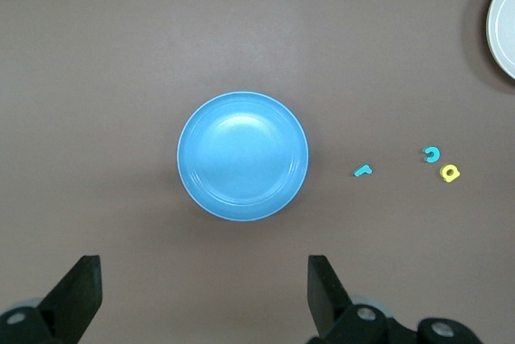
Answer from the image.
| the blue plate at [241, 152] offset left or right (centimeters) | 3.1 right |
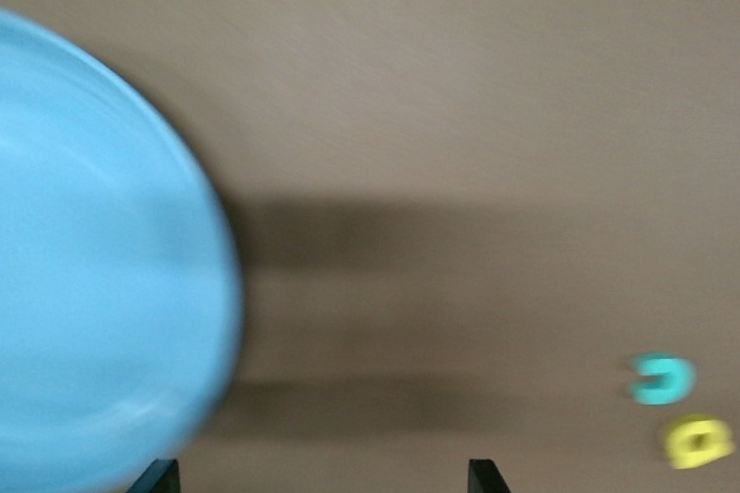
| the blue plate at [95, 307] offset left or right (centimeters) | 10.2 left |
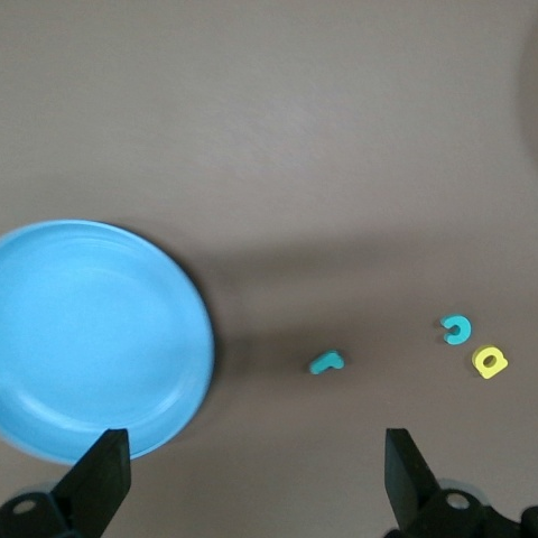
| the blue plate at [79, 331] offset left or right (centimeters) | 15.6 left |
